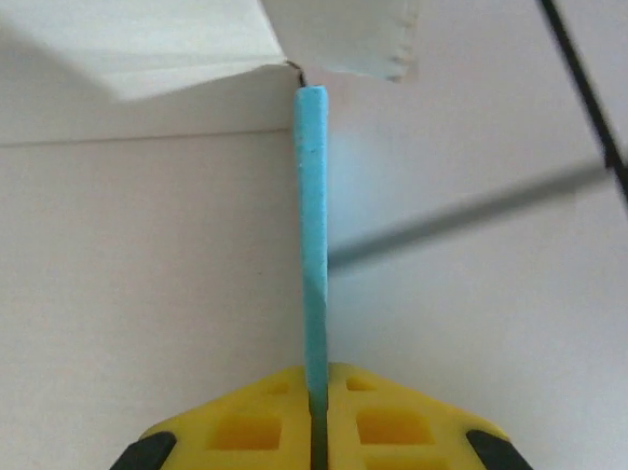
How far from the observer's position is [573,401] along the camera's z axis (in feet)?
0.326

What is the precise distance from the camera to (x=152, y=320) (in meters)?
0.115

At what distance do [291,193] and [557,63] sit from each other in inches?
2.93

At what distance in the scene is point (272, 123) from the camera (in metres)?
0.115

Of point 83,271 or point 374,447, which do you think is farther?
point 83,271

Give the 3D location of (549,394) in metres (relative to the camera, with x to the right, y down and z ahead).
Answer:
(0.055, 0.037, 0.100)

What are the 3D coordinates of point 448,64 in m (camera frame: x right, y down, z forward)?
(0.035, -0.044, 0.110)

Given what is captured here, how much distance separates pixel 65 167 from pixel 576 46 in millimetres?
142

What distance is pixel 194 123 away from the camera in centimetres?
11.8

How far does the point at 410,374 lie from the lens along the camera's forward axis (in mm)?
105

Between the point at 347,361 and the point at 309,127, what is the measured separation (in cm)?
5.9

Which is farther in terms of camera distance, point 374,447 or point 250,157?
point 250,157

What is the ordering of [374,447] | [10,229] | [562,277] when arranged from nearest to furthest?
[374,447], [562,277], [10,229]

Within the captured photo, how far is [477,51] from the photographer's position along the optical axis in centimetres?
10.9

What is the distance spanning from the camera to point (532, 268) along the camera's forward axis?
0.338 feet

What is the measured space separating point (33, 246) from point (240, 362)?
2.75 inches

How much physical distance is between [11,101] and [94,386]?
8.9 centimetres

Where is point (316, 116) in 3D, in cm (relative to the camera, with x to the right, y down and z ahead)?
(0.1, -2.3, 8.4)

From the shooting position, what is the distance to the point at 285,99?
0.376 ft

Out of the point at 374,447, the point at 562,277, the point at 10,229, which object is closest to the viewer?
the point at 374,447

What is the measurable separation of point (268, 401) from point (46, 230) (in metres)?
0.090

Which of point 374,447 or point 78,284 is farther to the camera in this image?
point 78,284

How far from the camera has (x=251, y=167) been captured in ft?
0.377
